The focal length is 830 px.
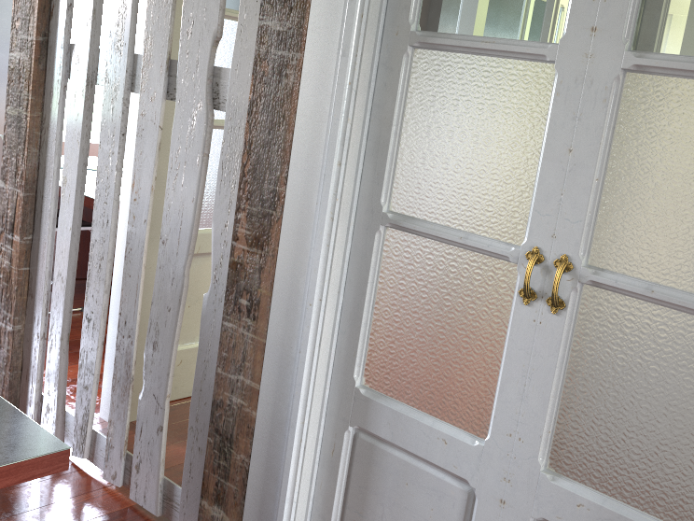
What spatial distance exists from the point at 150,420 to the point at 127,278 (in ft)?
1.46

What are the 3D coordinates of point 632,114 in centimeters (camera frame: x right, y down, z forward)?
(53, -27, 152)

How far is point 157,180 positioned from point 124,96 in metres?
0.54

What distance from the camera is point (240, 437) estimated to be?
2.23 metres

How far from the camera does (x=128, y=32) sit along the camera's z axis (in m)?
2.53

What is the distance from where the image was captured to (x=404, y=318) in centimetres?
191

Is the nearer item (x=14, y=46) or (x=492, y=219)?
(x=492, y=219)

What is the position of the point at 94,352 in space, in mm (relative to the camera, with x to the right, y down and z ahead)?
(-831, 302, 2762)

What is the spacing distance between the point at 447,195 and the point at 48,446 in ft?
3.08

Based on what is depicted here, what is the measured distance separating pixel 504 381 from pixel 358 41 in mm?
816

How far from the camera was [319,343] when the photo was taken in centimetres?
201

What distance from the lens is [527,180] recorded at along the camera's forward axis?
167 centimetres

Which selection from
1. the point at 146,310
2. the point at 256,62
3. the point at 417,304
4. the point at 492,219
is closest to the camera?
the point at 492,219

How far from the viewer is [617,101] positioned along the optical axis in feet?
5.03

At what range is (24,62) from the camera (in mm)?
2869

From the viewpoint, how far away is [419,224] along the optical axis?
1852 mm

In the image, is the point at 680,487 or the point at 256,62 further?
the point at 256,62

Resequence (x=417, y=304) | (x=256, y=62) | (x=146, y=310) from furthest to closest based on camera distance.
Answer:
(x=146, y=310) → (x=256, y=62) → (x=417, y=304)

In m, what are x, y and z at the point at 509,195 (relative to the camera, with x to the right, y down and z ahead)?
(0.34, -0.13, 1.70)

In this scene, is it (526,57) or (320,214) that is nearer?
(526,57)

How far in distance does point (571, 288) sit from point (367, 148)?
0.60 m

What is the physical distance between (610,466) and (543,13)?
35.4 inches

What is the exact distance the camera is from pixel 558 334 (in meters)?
1.63
